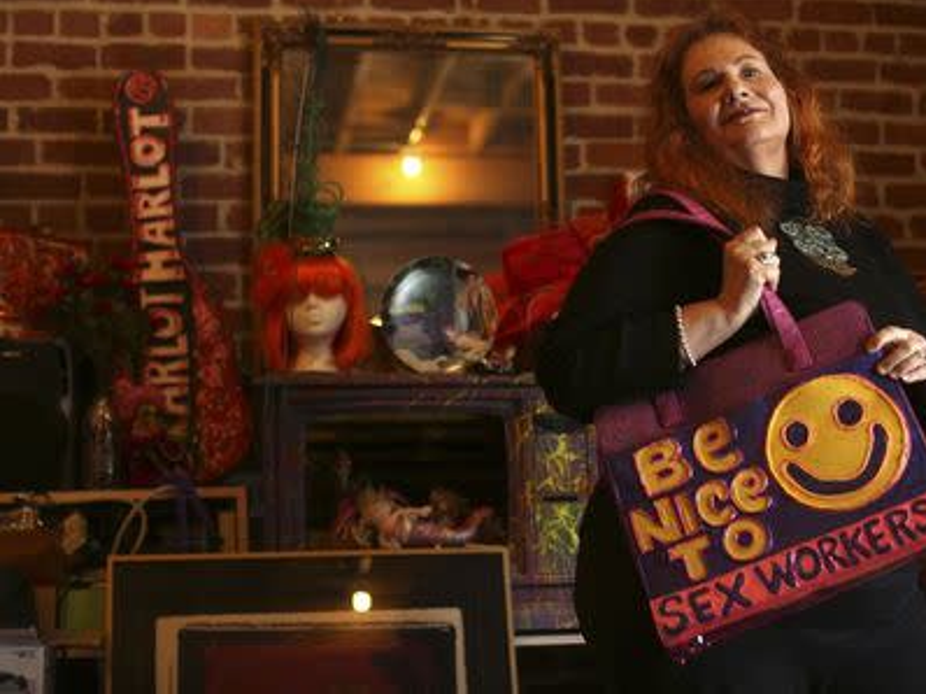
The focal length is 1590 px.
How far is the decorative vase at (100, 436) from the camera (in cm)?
313.1
